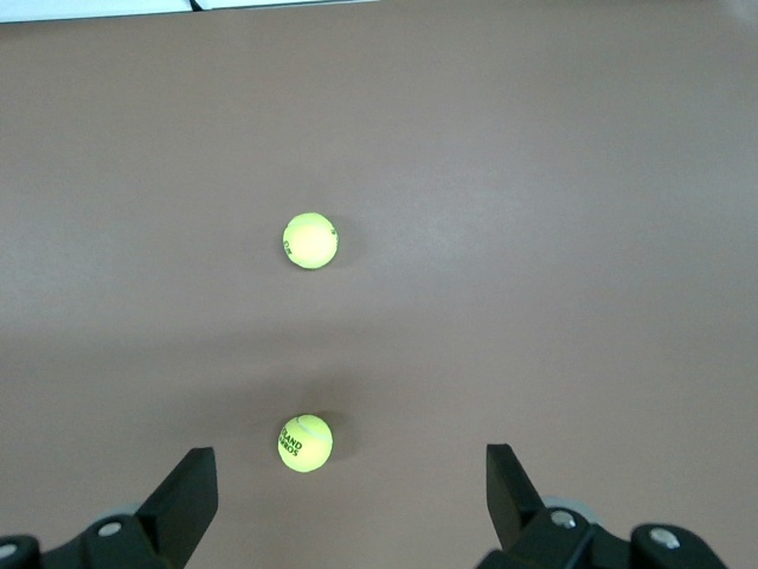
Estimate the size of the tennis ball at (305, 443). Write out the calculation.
Real size: about 6.5 cm
Edges: (305, 415), (305, 471)
Apparent size = 471 - 415 = 56 px
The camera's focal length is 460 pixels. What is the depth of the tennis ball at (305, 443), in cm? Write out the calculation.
Distance from the camera = focal length * real size / apparent size = 460 * 6.5 / 56 = 53.4 cm
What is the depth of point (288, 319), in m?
0.602
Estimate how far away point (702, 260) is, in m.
0.606
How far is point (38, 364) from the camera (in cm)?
59.7
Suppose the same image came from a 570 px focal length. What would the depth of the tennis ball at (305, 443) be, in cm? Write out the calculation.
Distance from the camera = focal length * real size / apparent size = 570 * 6.5 / 56 = 66.2 cm
